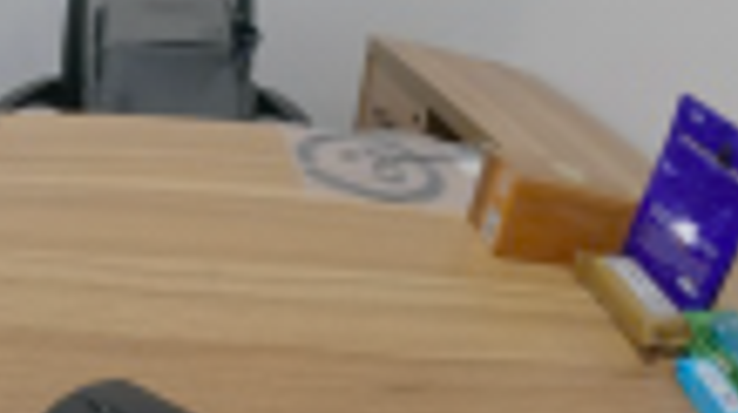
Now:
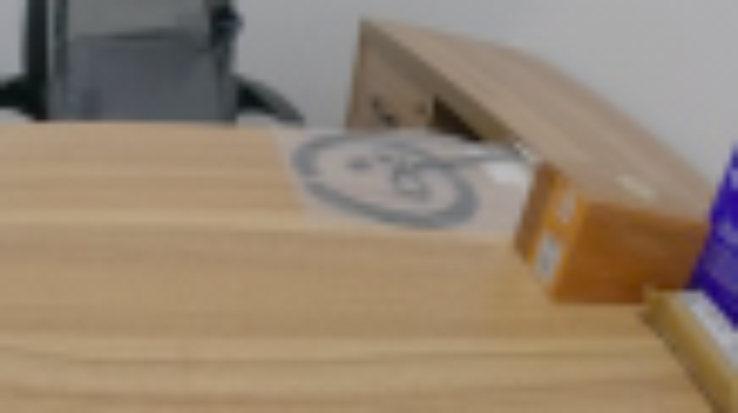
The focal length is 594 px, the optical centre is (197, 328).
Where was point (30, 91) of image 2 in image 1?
[70, 90]
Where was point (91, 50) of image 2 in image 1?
[126, 56]
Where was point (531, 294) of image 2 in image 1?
[478, 252]
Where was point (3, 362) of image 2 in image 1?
[81, 269]
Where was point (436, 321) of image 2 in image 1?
[396, 262]
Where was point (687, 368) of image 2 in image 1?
[610, 314]
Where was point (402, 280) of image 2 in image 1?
[373, 235]
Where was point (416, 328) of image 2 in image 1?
[379, 265]
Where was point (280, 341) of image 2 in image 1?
[278, 266]
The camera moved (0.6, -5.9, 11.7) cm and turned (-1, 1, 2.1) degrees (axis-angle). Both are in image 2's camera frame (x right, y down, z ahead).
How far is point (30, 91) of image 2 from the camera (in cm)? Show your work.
Match in image 1: (70, 90)
Lens distortion: too large to triangulate
Depth ≈ 110.1 cm
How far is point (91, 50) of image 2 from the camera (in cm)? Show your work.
Match in image 1: (126, 56)
Lens distortion: too large to triangulate
Depth ≈ 96.7 cm
